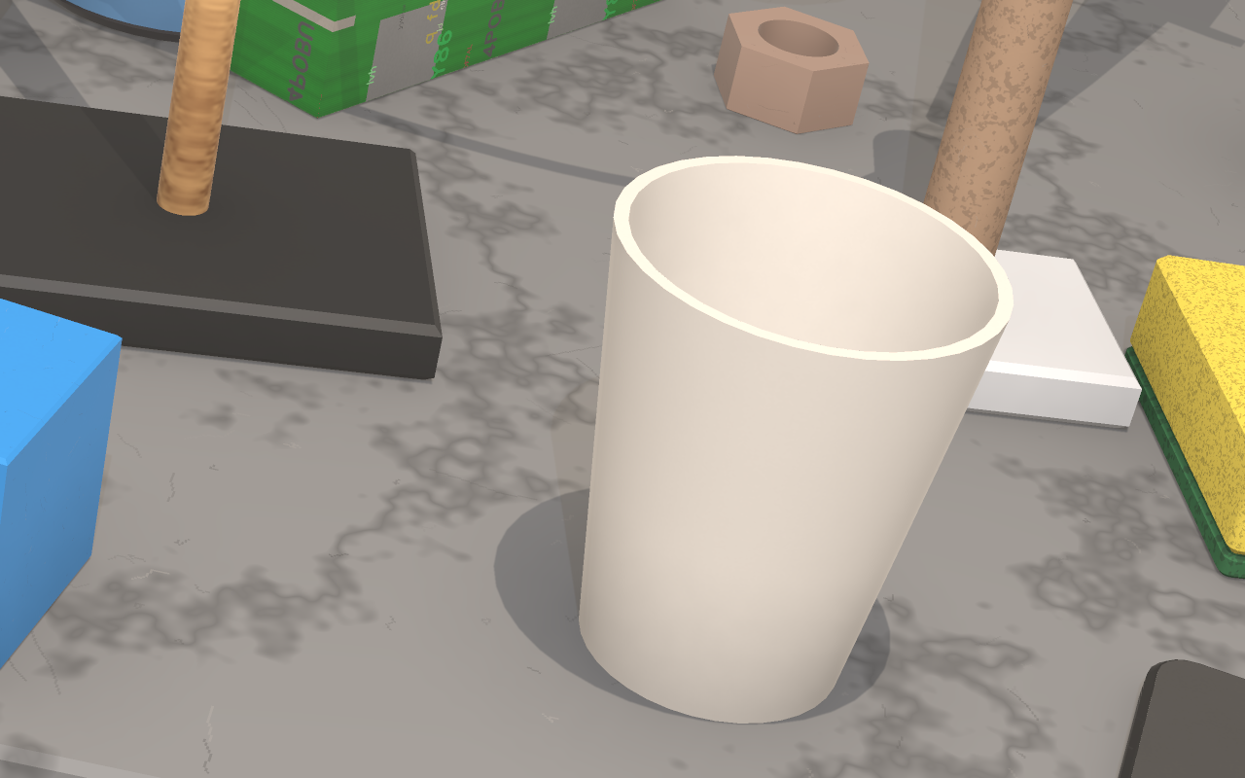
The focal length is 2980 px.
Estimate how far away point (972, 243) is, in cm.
60.2
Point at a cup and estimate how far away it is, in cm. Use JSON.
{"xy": [764, 430], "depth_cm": 56.1}
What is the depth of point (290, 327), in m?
0.684
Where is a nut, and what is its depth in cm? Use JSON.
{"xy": [790, 70], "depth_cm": 85.3}
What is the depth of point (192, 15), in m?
0.687
